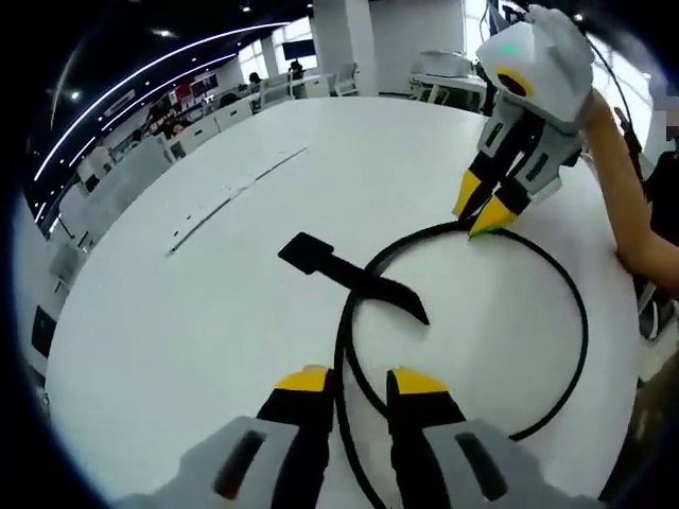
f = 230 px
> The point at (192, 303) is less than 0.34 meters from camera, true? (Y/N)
Y.
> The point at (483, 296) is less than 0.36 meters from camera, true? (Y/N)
Y.
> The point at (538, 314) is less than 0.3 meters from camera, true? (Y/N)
Y.
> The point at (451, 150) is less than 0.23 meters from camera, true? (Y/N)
N.
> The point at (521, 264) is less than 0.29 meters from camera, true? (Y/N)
Y.
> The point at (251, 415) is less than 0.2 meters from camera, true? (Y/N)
Y.
